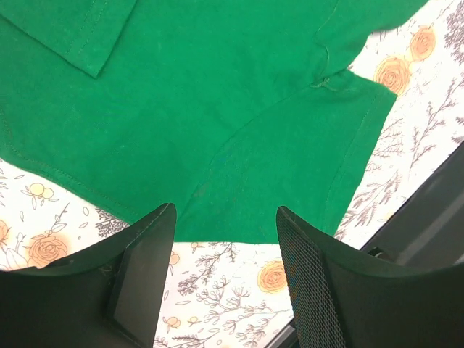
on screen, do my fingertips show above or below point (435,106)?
below

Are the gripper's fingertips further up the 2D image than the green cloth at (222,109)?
no

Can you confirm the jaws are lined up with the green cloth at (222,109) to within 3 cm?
yes

